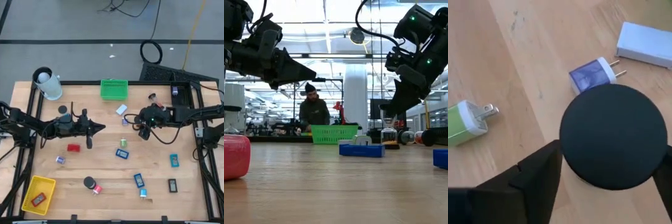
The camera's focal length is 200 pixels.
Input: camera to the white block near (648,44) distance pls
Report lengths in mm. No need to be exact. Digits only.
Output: 190
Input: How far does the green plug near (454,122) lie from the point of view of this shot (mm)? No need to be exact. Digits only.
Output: 171
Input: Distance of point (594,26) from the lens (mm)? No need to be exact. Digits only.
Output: 225
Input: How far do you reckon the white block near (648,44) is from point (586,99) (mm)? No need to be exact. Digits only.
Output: 141
